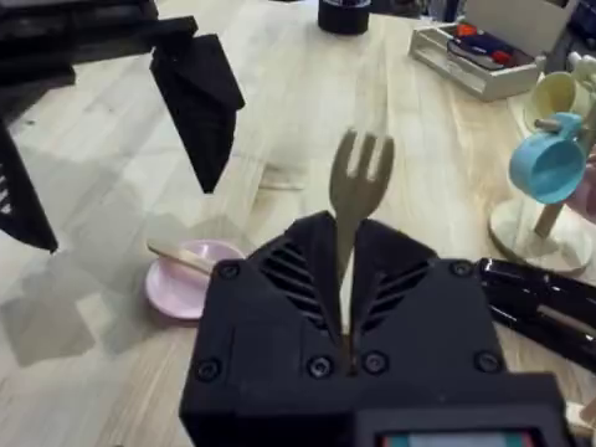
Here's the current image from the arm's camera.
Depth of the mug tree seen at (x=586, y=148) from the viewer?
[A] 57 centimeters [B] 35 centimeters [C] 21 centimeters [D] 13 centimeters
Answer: [B]
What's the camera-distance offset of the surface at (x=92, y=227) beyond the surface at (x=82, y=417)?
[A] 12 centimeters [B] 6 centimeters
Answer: [A]
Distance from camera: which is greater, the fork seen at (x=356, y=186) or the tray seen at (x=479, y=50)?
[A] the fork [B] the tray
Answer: [B]
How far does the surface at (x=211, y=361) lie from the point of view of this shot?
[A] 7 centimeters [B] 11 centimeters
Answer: [B]
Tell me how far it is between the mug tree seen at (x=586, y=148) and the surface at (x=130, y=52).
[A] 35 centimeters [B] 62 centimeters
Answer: [A]
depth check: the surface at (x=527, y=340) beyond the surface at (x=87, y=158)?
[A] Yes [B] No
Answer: [B]
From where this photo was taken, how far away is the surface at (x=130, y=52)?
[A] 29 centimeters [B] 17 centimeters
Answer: [A]
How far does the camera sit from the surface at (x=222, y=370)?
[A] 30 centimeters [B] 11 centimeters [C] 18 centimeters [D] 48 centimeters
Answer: [B]
